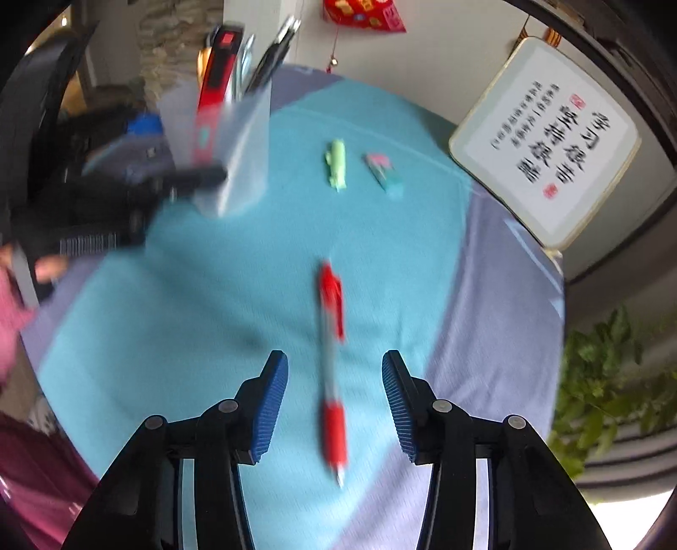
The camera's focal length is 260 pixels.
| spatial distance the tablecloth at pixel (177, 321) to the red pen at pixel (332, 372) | 10.3 cm |
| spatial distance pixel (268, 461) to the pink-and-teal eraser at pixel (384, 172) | 24.3 cm |
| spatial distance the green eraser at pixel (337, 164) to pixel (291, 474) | 23.9 cm |
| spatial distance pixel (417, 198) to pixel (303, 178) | 10.6 cm |
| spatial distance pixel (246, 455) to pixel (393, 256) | 16.6 cm |
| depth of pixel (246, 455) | 6.1 cm |
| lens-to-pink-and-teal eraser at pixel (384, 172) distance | 22.2 cm |
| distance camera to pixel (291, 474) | 11.7 cm |
